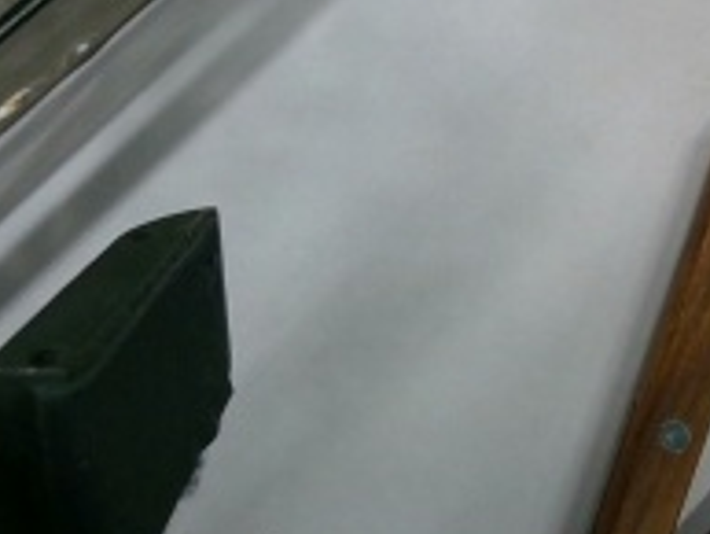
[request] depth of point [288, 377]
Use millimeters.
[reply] 158 mm
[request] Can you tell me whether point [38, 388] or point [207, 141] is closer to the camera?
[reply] point [38, 388]
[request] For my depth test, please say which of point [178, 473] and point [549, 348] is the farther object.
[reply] point [549, 348]
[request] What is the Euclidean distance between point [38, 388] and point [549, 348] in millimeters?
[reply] 112 mm
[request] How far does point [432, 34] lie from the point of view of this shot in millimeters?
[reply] 160 mm
